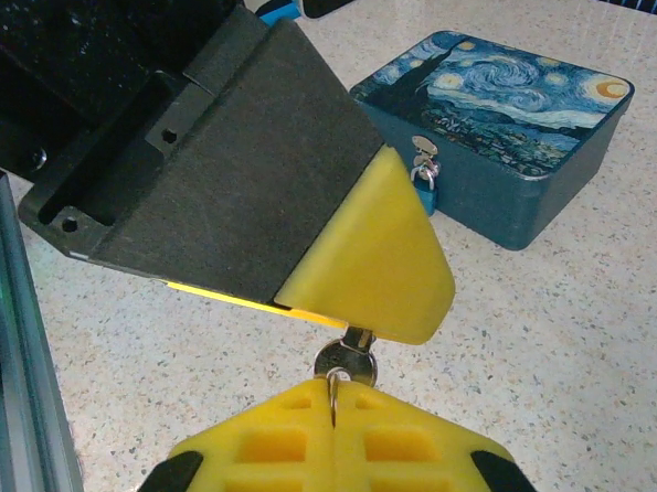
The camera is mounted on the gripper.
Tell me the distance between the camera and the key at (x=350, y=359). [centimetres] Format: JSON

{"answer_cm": 9.7}

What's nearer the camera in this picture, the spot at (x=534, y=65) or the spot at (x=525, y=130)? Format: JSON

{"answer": "spot at (x=525, y=130)"}

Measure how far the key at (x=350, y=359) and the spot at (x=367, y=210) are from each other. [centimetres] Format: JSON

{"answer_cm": 3.8}

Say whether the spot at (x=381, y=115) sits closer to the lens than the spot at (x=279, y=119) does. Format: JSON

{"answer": false}

